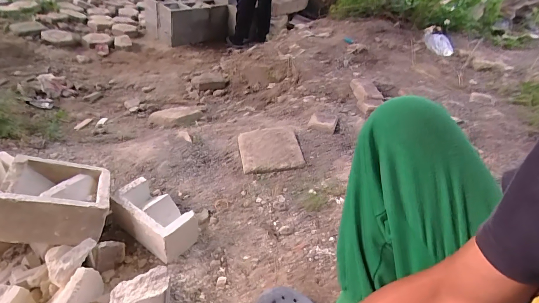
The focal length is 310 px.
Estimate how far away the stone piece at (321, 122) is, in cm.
120.8
